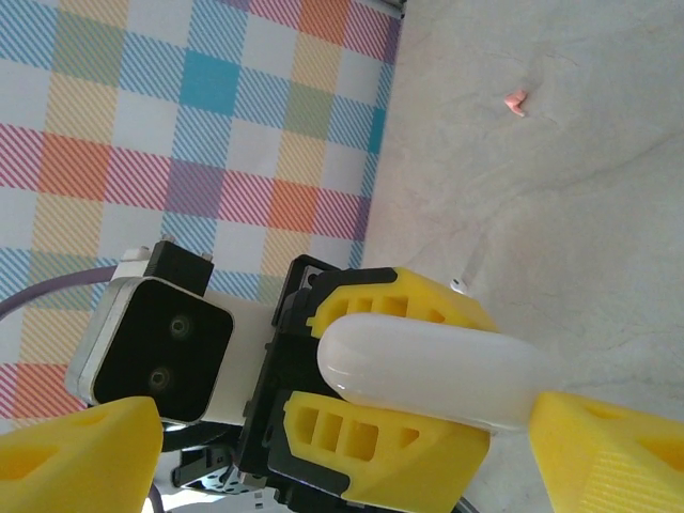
Q: Check: the case at (428, 369) nearer than 6 inches to camera?
1. Yes
2. No
A: 1.
Q: The surface at (96, 195) or the surface at (534, 169), farther from camera?
1. the surface at (534, 169)
2. the surface at (96, 195)
A: 2.
Q: Which is more close to camera, the table at (599, 214) or the surface at (221, 383)?
1. the table at (599, 214)
2. the surface at (221, 383)
A: 2.
